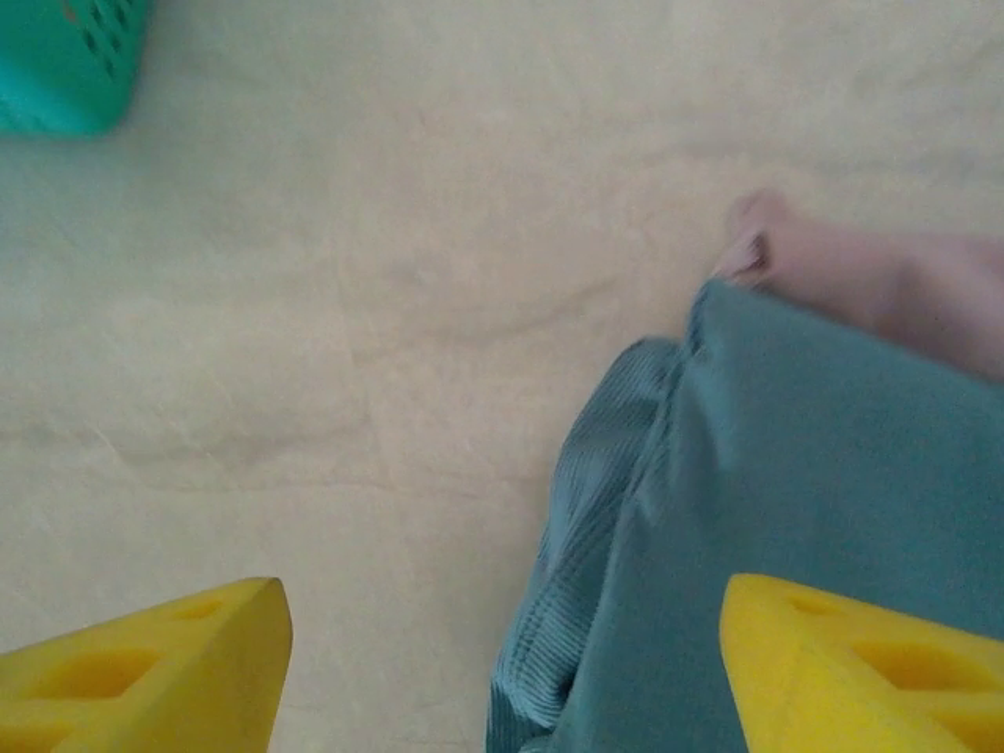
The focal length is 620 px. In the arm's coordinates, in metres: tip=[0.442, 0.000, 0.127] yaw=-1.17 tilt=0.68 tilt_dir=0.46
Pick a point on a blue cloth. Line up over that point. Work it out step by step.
Blue cloth: at (786, 446)
Going straight down, the gripper lands at: (519, 559)
Error right in the image: about 0.067 m
Error up in the image: about 0.029 m
Image right, in the arm's axes = (cos(yaw), sin(yaw)) = (cos(-1.17), sin(-1.17)) = (0.390, -0.921)
Image up, in the arm's axes = (-sin(yaw), cos(yaw)) = (0.921, 0.390)
Move = error right * image right + error up * image up = 0.067 * (0.390, -0.921) + 0.029 * (0.921, 0.390) = (0.053, -0.050) m
Goal = tip + move = (0.442, 0.000) + (0.053, -0.050) = (0.495, -0.050) m
Length of the move = sqrt(0.053^2 + (-0.050)^2) = 0.073 m
Lined up already (within 0.02 m)? 0.073 >= 0.02, so no
